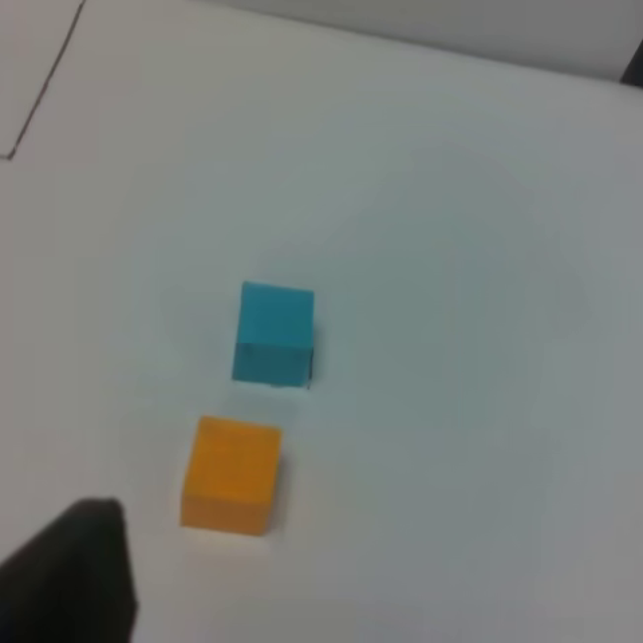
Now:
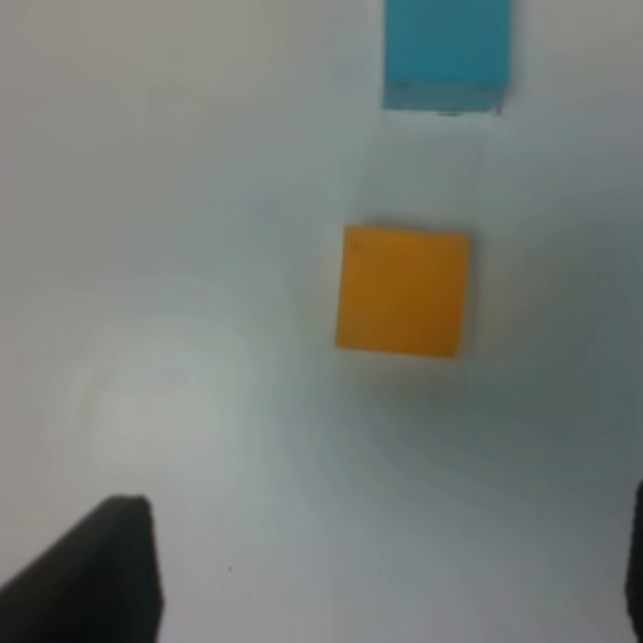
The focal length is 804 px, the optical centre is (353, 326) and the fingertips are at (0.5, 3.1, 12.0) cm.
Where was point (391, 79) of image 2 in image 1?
[239, 342]
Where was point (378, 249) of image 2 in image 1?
[221, 431]
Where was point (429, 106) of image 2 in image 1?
[263, 378]
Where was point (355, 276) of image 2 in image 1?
[203, 445]
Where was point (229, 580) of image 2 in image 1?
out of view
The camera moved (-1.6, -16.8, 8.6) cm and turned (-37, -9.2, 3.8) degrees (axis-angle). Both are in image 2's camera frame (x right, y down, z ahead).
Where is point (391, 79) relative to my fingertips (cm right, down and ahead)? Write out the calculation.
Match in image 1: (239, 342)
Lens distortion: small
Without the rotation = (239, 342) rotated by (37, 9.2, -3.8) degrees = (344, -247)
Shift in y = -247 - 79 = -326 px
Pixels from centre = -247 - 326 = -573 px
Depth = (focal length * move down - pixels from centre * move ahead) / shift = (804 * (-16.8) - (-573) * 8.6) / (-326) = (-13507.2 - (-4927.8)) / (-326) = -8579.4 / (-326) = 26.3 cm
Right of the camera = (x - centre x) * depth / focal length = (391 - 353) * 26.3 / 804 = 1.2 cm
Down from the camera = (y - centre y) * depth / focal length = (79 - 326) * 26.3 / 804 = -8.1 cm
From the fingertips = (right, down, depth) - fingertips = (1.2, -8.1, 26.3) - (0.5, 3.1, 12.0) = (0.7, -11.2, 14.3) cm
Would closing now pinch that exact spot? no
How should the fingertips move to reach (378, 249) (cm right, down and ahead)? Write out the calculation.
Match in image 1: (221, 431)
Lens distortion: small
Without the rotation = (221, 431) rotated by (37, 9.2, -3.8) degrees = (336, -123)
Shift in y = -123 - 249 = -372 px
Pixels from centre = -123 - 326 = -449 px
Depth = (focal length * move down - pixels from centre * move ahead) / shift = (804 * (-16.8) - (-449) * 8.6) / (-372) = (-13507.2 - (-3861.4)) / (-372) = -9645.8 / (-372) = 25.9 cm
Right of the camera = (x - centre x) * depth / focal length = (378 - 353) * 25.9 / 804 = 0.8 cm
Down from the camera = (y - centre y) * depth / focal length = (249 - 326) * 25.9 / 804 = -2.5 cm
From the fingertips = (right, down, depth) - fingertips = (0.8, -2.5, 25.9) - (0.5, 3.1, 12.0) = (0.3, -5.6, 13.9) cm
Would closing now pinch that exact spot? no
